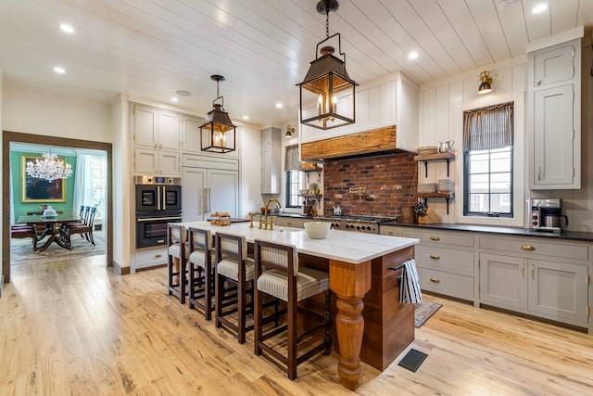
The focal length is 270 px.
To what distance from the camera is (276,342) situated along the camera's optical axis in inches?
92.5

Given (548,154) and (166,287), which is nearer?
(548,154)

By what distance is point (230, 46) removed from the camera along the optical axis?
9.77 feet

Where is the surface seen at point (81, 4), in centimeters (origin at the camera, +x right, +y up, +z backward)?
(-182, 163, -231)

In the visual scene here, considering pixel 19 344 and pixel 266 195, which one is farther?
pixel 266 195

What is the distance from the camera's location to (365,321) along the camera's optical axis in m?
2.03

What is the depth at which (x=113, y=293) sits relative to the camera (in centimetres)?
355

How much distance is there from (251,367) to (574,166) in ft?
11.5

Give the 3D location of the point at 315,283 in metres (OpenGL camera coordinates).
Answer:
(0.14, -0.63, -2.02)

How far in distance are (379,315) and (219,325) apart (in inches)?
60.6

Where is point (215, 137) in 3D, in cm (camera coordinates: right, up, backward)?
(-103, 77, -349)

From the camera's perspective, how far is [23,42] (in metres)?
2.90

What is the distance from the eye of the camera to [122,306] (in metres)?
3.14

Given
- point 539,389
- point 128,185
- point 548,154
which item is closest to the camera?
point 539,389

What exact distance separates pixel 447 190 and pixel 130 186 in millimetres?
4786

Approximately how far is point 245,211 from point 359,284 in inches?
183

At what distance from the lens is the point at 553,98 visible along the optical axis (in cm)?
279

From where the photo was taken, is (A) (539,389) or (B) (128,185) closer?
(A) (539,389)

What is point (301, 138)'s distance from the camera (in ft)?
15.5

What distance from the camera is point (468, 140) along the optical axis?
363 cm

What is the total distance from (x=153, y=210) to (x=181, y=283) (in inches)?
78.4

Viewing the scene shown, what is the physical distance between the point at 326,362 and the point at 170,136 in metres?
4.47

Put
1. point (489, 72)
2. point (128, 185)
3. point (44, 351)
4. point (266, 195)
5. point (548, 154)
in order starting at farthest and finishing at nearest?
point (266, 195), point (128, 185), point (489, 72), point (548, 154), point (44, 351)
